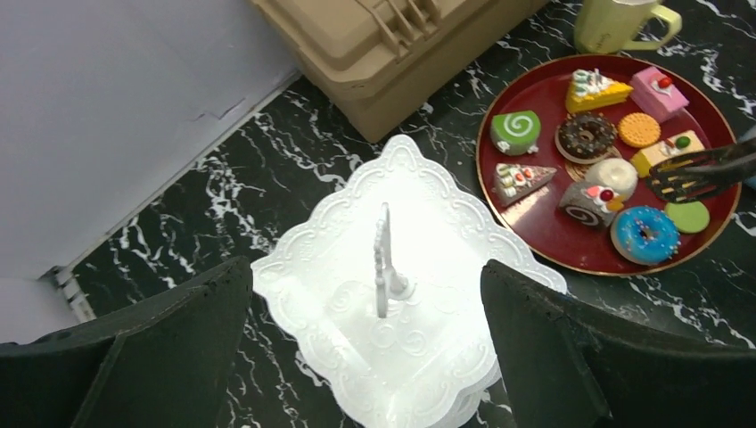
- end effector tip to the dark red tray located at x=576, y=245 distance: 412 mm.
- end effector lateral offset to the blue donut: Right by 325 mm.
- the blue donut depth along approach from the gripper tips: 194 mm.
